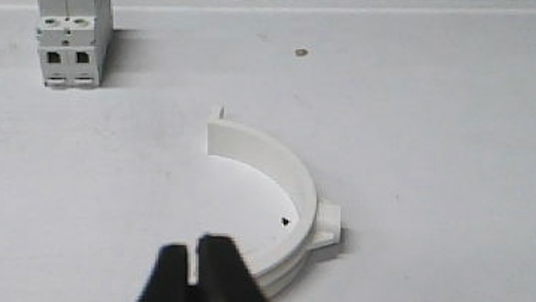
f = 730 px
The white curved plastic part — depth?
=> 335mm
